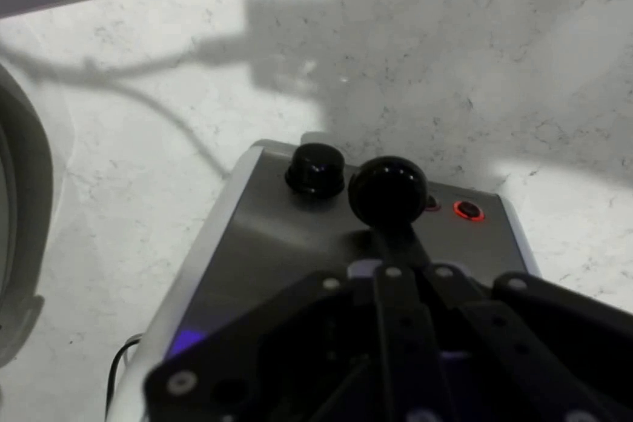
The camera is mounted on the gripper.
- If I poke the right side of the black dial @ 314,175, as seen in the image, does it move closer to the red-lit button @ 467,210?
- no
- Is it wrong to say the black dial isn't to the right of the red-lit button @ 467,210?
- no
